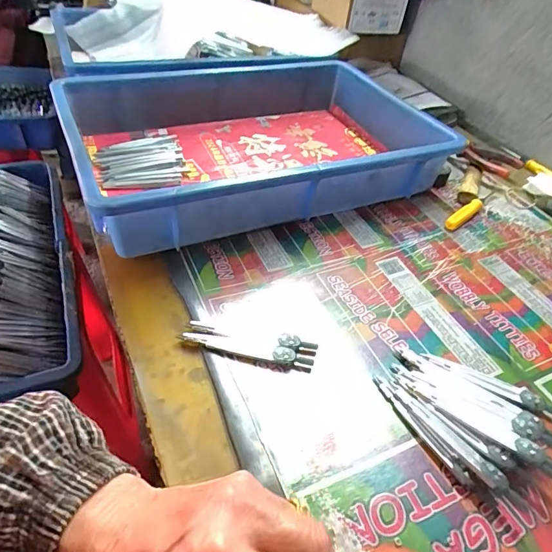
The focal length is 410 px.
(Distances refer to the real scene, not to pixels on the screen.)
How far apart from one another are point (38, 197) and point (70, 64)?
21.3cm

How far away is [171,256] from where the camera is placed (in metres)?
0.409

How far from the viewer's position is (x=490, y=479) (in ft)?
0.897

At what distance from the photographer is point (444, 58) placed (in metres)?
0.726

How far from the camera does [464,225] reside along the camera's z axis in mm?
503

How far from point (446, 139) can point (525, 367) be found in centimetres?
26.5

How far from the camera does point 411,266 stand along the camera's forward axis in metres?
0.444

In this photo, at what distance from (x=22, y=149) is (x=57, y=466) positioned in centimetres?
78.4

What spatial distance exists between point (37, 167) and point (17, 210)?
0.109 meters

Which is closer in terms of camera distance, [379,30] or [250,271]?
[250,271]

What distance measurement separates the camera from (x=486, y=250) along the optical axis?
47.5cm

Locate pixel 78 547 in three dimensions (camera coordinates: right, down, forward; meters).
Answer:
(-0.094, 0.129, 0.197)

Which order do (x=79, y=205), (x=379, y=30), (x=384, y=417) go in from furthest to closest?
(x=79, y=205) → (x=379, y=30) → (x=384, y=417)

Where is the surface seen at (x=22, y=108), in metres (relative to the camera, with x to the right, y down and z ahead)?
(-0.518, -0.343, 0.843)

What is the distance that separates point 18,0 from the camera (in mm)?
1154

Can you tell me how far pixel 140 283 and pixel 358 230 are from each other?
0.247 metres

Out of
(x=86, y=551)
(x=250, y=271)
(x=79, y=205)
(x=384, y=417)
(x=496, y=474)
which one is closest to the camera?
(x=86, y=551)

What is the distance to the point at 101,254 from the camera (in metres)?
0.408

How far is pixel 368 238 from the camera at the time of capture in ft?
1.527

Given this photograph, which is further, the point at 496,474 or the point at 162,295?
the point at 162,295

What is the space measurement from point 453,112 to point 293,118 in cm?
27.8

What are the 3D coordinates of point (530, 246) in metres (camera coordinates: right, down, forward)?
(0.301, -0.035, 0.488)
